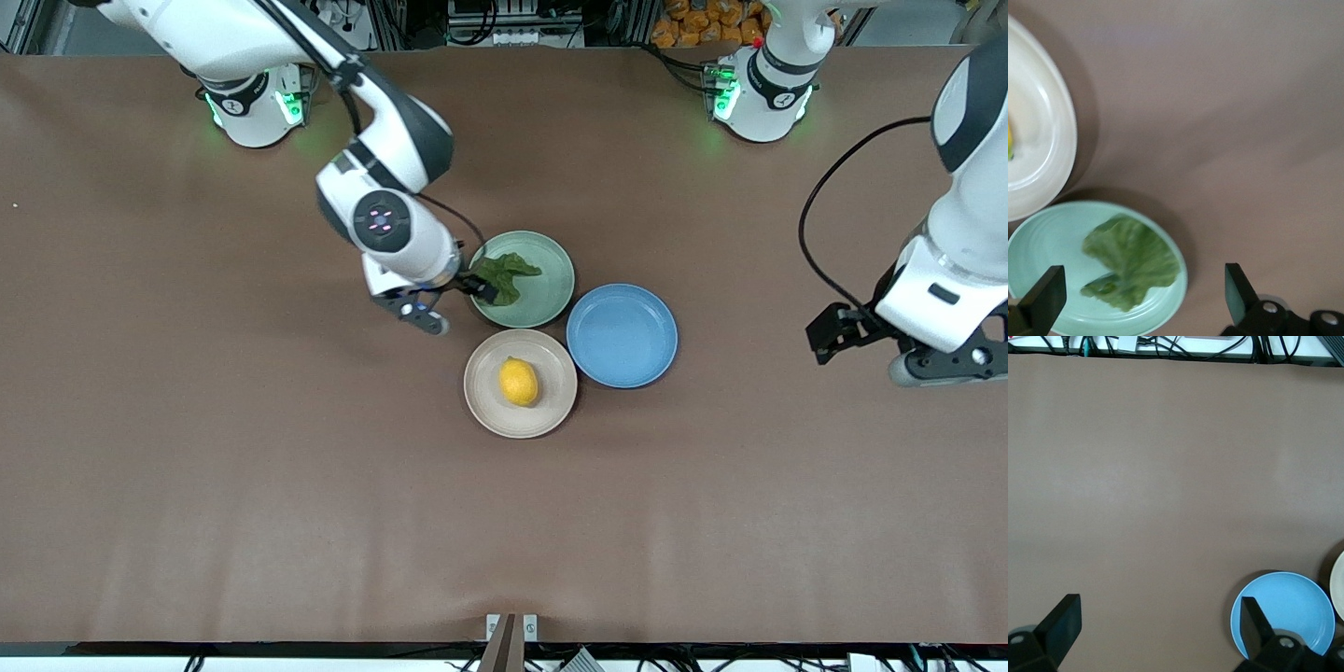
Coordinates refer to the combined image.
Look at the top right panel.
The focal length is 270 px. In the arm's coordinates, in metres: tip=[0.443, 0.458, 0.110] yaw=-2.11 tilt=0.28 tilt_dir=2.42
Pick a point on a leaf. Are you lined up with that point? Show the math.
Leaf: at (1135, 259)
Where the gripper would land: (1158, 184)
Offset right in the image ~ -0.025 m
Offset up in the image ~ -0.081 m
Image right, in the arm's axes = (cos(yaw), sin(yaw)) = (cos(-2.11), sin(-2.11)) = (-0.513, -0.858)
Image up, in the arm's axes = (-sin(yaw), cos(yaw)) = (0.858, -0.513)
Move = offset right * image right + offset up * image up = -0.025 * (-0.513, -0.858) + (-0.081) * (0.858, -0.513) = (-0.057, 0.063) m
Target = tip + move = (0.443, 0.458) + (-0.057, 0.063) = (0.386, 0.521) m
Length of the move = sqrt((-0.057)**2 + 0.063**2) = 0.085 m
Lined up (within 0.02 m)? 0.085 >= 0.02, so no
